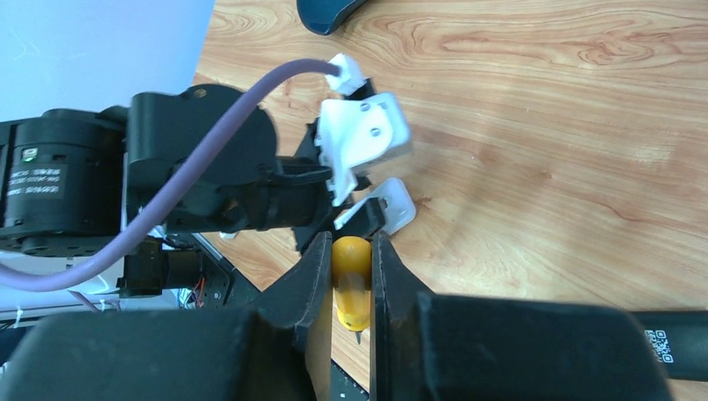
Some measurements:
1. The orange-handled screwdriver at 351,288 — depth?
The camera is 12.4 centimeters from the orange-handled screwdriver at 351,288.
2. Which of point 148,272 and point 680,103 is at the front, depth-wise?
Point 680,103 is nearer the lens.
3. Would you say point 321,129 sits under 50 centimeters away from the camera?
Yes
4. Tell me how far into the scene point 243,235 sits, measured from the camera.
It's about 54.5 centimeters away.
5. the depth at point 620,52?
Looks like 26.1 centimeters.
6. From the viewpoint of this shot, is point 302,385 under 10 centimeters away?
Yes
7. How far away does point 529,292 sit from the point where this was shot?
That's 28.1 centimeters.
